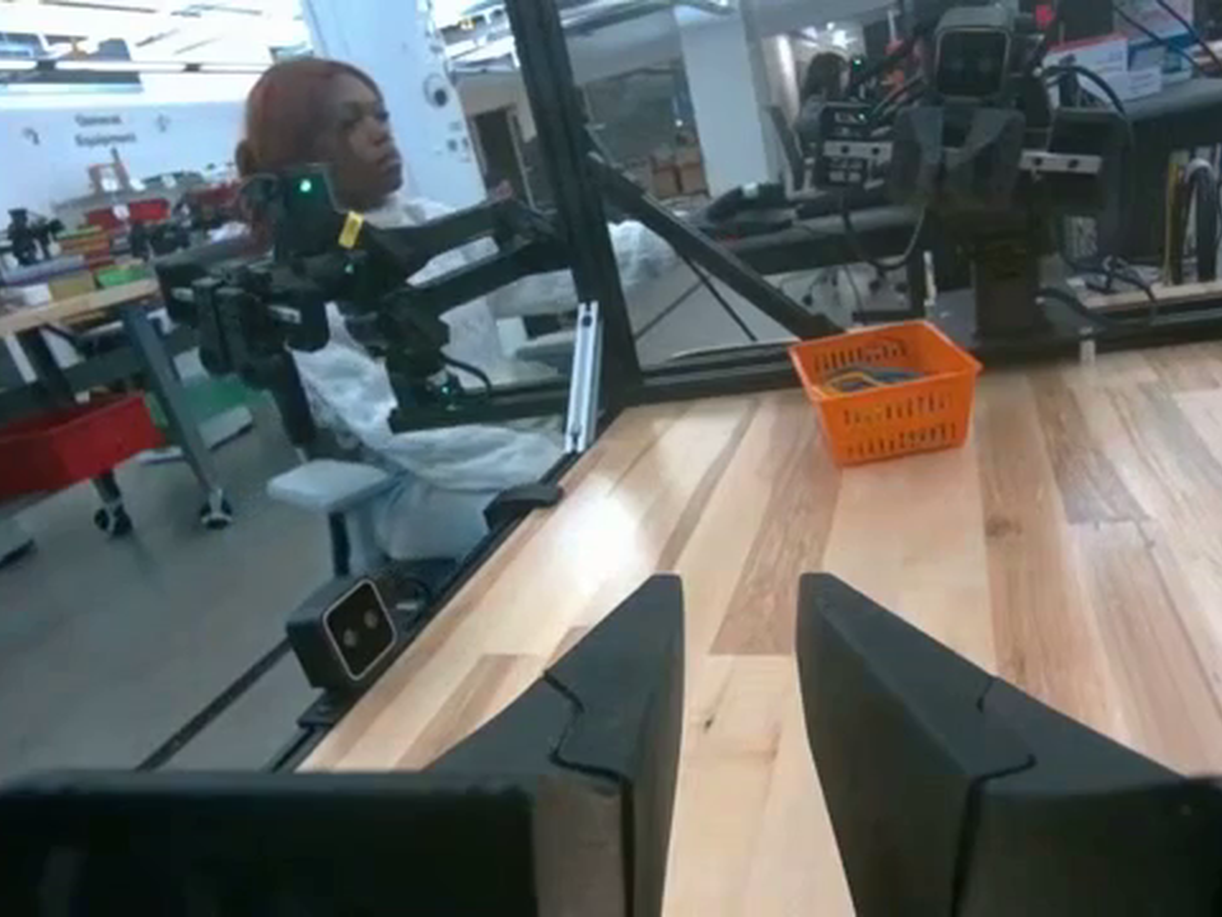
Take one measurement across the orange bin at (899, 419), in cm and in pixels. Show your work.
True span ≈ 10.5 cm
Opposite edges: (814, 405), (975, 376)
Span in pixels = √((975 - 814)² + (405 - 376)²) = 164 px
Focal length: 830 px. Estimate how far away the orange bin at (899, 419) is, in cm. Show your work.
Distance from the camera = focal length · true span / span in pixels = 830 · 10.5 / 164 = 53.1 cm
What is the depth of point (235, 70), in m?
4.459
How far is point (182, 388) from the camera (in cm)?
349.5
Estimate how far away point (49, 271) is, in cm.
320.4
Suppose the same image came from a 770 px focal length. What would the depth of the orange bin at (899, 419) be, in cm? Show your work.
Distance from the camera = focal length · true span / span in pixels = 770 · 10.5 / 164 = 49.3 cm
